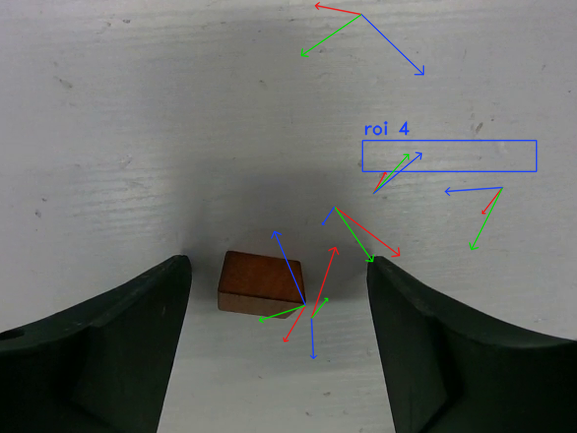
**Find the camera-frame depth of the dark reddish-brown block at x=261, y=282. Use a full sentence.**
Relative to the camera, the dark reddish-brown block at x=261, y=282 sits at a depth of 14.1cm.

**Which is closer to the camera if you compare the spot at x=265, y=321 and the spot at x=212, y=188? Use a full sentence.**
Between the spot at x=212, y=188 and the spot at x=265, y=321, the nearer to the camera turns out to be the spot at x=212, y=188.

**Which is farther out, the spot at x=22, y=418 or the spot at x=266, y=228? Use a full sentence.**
Of the spot at x=22, y=418 and the spot at x=266, y=228, the more distant from the viewpoint is the spot at x=266, y=228.

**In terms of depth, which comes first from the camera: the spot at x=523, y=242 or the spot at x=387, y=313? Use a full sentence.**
Looking at the spot at x=523, y=242 and the spot at x=387, y=313, what sits nearer the lens is the spot at x=387, y=313.

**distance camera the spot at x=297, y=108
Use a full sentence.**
The camera sees the spot at x=297, y=108 at a depth of 13.2cm.

